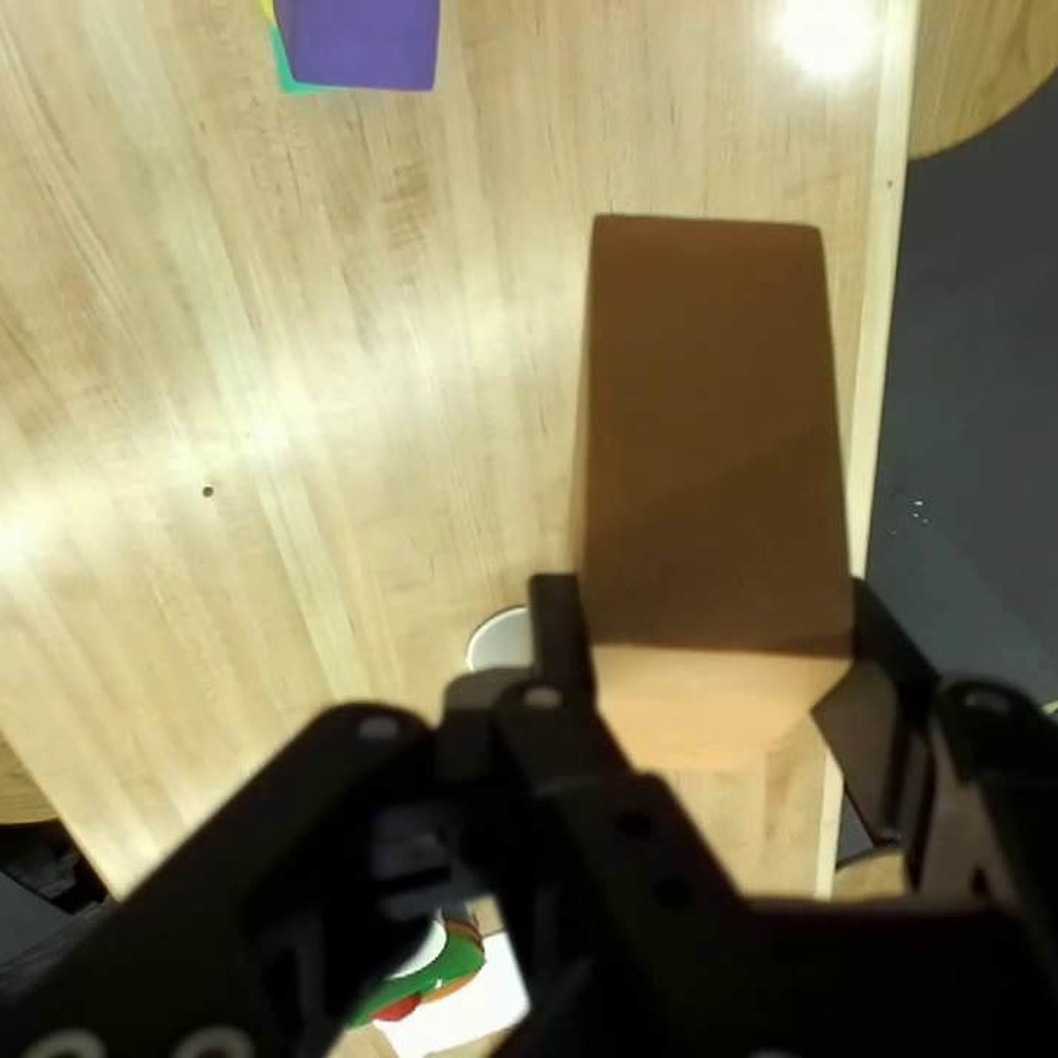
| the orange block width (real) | 4 centimeters |
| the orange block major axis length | 9 centimeters |
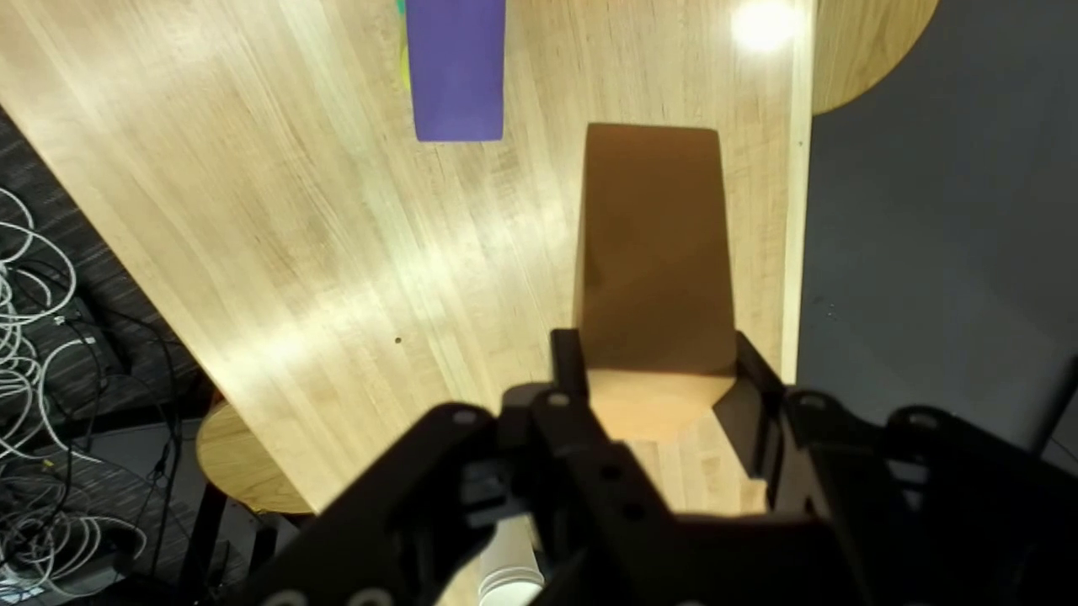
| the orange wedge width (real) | 4 centimeters |
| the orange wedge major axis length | 9 centimeters |
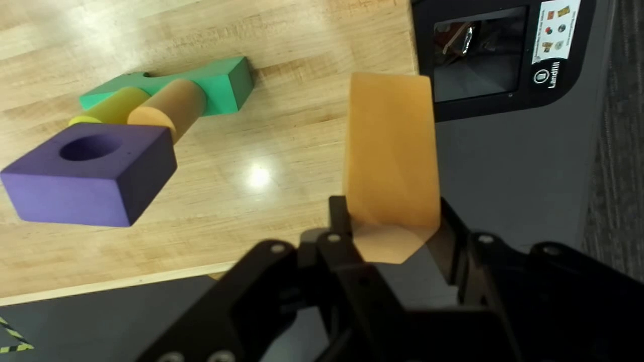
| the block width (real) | 4 centimeters |
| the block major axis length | 9 centimeters |
